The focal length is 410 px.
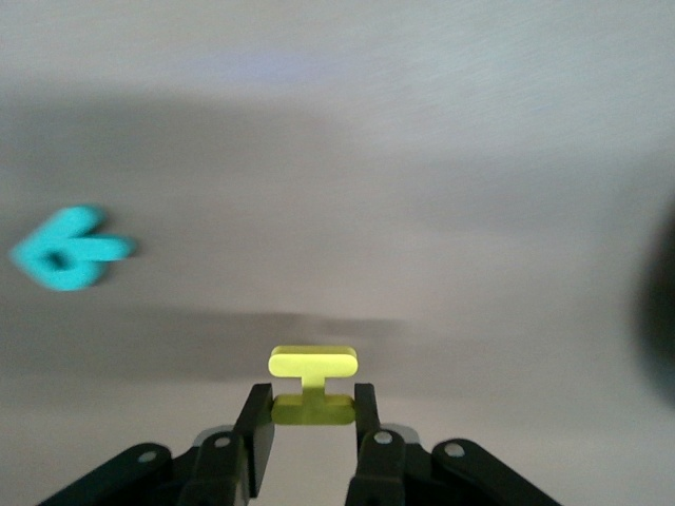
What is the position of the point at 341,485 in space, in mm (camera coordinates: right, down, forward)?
(1, 126, 221)

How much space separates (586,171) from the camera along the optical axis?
16.9cm

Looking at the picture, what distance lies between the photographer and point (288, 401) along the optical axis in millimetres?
152

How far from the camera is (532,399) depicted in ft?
0.691

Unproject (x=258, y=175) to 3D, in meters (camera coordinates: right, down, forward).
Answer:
(-0.031, -0.031, 0.159)

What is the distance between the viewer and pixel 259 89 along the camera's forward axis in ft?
0.484

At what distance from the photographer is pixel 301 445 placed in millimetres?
209

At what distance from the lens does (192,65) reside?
14.3cm

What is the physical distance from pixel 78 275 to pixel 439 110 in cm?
15.4

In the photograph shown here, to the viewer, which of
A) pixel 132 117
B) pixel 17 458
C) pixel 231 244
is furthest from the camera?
pixel 17 458

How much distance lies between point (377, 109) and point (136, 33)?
87mm

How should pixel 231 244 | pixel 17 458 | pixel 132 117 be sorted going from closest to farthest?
pixel 132 117 < pixel 231 244 < pixel 17 458

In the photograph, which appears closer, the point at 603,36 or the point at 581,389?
the point at 603,36

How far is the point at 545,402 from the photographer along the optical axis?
0.212m

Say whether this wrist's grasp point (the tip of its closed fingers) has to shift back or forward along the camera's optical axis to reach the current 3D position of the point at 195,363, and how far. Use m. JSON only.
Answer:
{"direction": "forward", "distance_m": 0.022}

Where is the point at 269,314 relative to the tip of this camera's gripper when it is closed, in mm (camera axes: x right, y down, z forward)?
(-20, -33, 17)

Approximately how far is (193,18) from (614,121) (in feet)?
0.540

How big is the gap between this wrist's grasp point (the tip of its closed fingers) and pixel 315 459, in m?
0.068

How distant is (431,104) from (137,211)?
0.121 metres

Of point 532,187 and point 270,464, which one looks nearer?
point 532,187

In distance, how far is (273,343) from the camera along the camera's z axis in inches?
7.32

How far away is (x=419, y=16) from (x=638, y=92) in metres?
0.093

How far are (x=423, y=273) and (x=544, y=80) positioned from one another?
8.9cm

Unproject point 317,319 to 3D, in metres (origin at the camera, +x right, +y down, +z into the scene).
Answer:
(-0.010, 0.029, 0.184)

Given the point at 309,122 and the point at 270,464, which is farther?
the point at 270,464

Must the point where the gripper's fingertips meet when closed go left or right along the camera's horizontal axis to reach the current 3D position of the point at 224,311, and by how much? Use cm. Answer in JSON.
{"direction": "left", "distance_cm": 4.0}

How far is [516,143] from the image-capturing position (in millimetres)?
162
